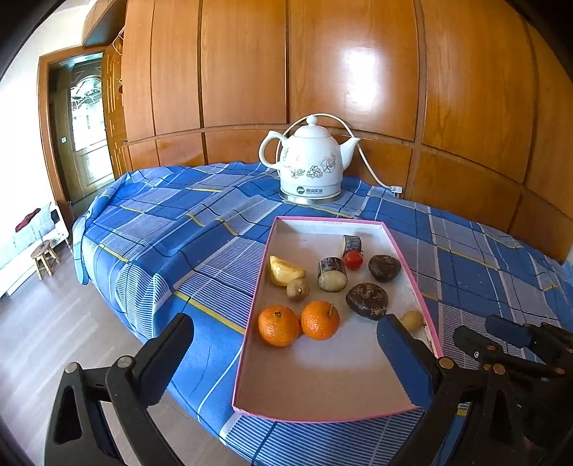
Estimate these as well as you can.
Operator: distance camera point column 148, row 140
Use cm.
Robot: ~91.8 cm
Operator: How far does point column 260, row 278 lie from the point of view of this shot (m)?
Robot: ~0.251 m
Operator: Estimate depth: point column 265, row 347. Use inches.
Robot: ~8.1 in
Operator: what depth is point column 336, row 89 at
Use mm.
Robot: ~482 mm
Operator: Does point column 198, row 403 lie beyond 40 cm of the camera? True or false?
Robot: false
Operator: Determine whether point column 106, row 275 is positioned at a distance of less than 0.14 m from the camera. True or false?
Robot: false
